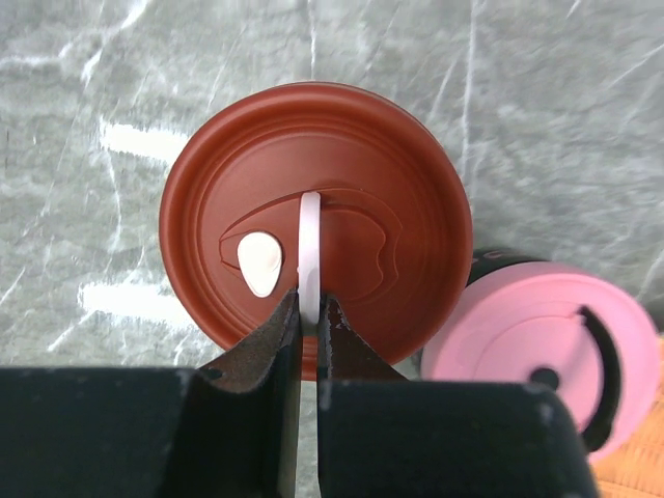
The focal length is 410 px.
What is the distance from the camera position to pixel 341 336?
0.10 meters

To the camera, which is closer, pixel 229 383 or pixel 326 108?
pixel 229 383

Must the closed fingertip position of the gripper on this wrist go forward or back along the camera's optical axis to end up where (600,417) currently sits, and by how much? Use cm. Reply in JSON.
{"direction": "forward", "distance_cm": 3.0}

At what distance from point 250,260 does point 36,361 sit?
222 millimetres

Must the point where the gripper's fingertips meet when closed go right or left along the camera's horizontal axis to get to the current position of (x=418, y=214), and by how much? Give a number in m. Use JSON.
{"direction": "right", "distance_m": 0.036}

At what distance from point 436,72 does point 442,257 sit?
16.1 centimetres

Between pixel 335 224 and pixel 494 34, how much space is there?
0.20 metres

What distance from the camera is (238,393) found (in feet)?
0.14

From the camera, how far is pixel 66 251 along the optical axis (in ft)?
0.85

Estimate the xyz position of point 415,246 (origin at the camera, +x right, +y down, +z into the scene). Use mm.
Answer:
(30, -2, 145)

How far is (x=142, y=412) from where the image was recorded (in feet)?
0.11

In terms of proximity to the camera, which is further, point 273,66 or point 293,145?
point 273,66

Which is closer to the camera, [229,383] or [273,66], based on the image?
[229,383]

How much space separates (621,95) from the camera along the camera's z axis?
266mm

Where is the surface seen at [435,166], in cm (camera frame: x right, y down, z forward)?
(3.4, -2.8, 13.2)

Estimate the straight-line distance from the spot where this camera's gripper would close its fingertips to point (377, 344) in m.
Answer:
0.03

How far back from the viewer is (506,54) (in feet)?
0.84

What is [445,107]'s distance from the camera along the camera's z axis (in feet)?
0.85

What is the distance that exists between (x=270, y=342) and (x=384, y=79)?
0.21m

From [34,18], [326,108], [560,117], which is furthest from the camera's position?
[560,117]

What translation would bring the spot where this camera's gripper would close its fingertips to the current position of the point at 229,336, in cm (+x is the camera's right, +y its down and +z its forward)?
(-3.4, 1.6, 1.0)

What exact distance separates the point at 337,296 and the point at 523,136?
194mm

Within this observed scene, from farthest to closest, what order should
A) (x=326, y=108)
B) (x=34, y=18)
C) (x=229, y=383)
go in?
(x=34, y=18)
(x=326, y=108)
(x=229, y=383)

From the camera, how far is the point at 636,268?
0.29 metres

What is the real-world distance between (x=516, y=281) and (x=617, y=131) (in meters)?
0.16

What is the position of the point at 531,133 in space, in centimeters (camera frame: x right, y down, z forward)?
(13.3, -7.8, 26.6)

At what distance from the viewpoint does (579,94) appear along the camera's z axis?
0.26 m
